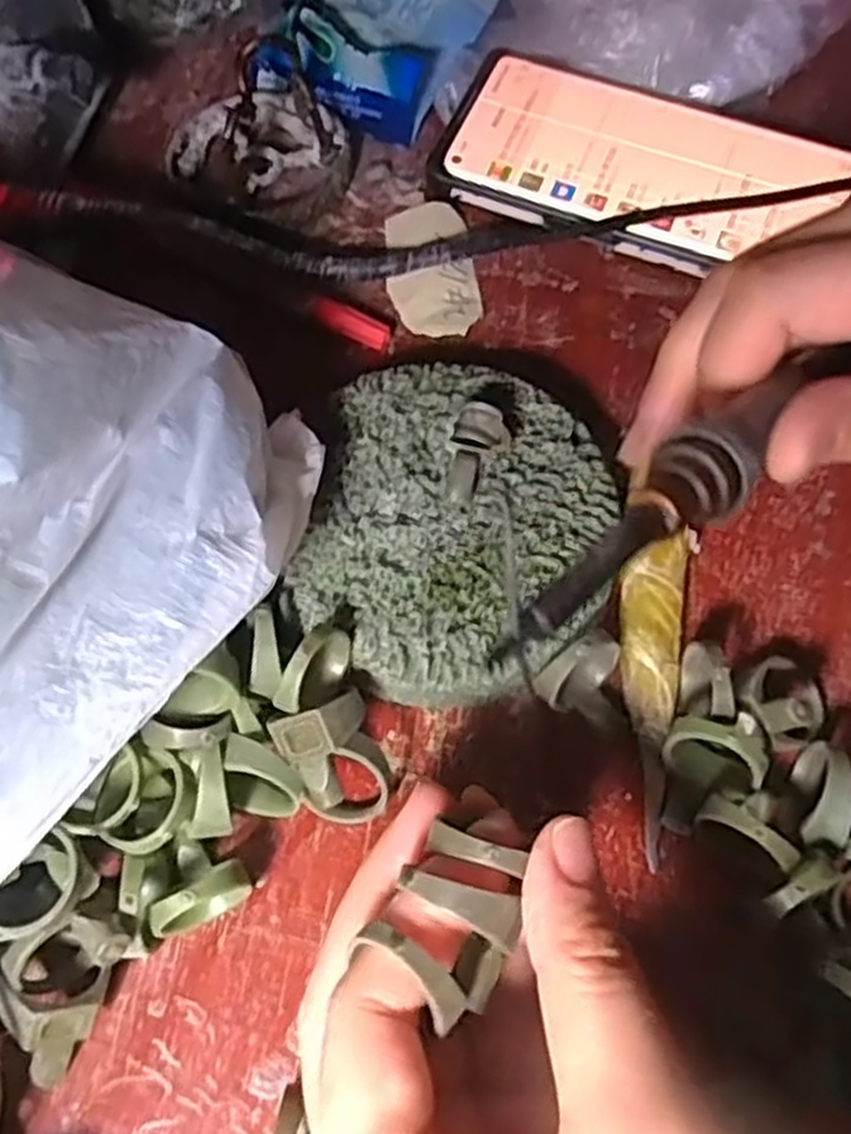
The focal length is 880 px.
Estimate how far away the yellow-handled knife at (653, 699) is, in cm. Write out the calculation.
Edge pixels: (694, 531), (650, 872)
Actual size across the view ≈ 9.7 cm
Size in the image = √((694 - 650)² + (872 - 531)²) = 344 px
Distance = focal length · actual size / size in the image = 880 · 9.7 / 344 = 24.8 cm
